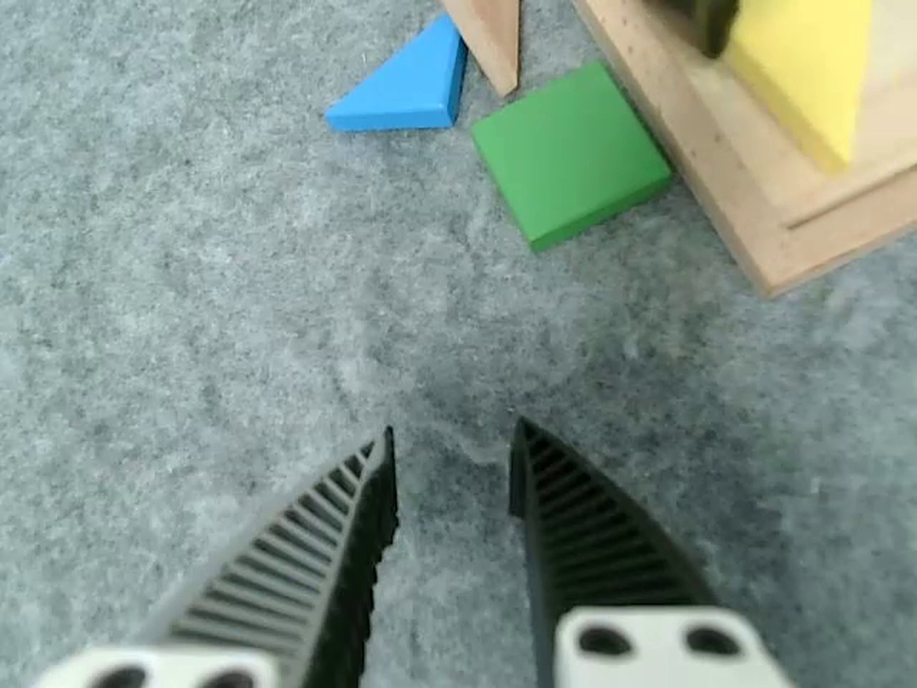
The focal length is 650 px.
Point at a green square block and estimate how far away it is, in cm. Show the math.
Location: (572, 152)
Edges: (501, 193), (640, 118)
Apparent size = √((640 − 501)² + (193 − 118)²) = 158 px
Actual size ≈ 3.4 cm
Distance from the camera = focal length × actual size ÷ apparent size = 650 × 3.4 ÷ 158 = 14.0 cm
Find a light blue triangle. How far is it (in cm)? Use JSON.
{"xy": [404, 85], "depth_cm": 16.3}
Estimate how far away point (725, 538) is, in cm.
13.1
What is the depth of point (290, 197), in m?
0.168
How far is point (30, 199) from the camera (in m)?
0.186
